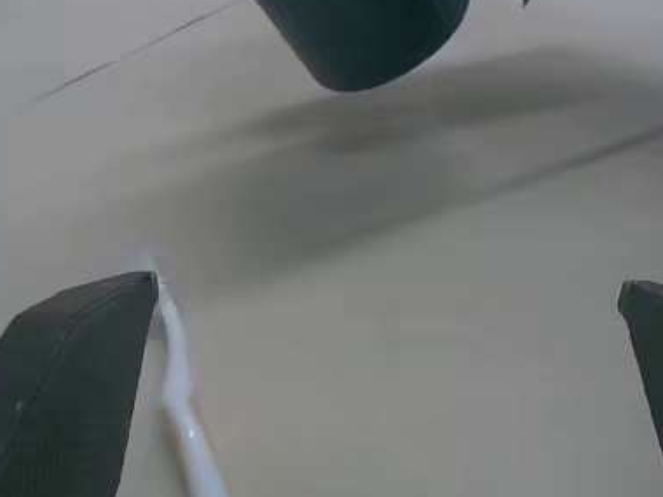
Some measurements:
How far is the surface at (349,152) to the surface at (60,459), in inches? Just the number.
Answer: 9
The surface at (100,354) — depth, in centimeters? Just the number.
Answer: 8
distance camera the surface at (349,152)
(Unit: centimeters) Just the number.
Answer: 29
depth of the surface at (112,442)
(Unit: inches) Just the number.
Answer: 3
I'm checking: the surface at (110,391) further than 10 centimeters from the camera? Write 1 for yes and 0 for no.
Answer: 0
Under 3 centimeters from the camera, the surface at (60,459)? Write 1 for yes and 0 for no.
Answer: 0
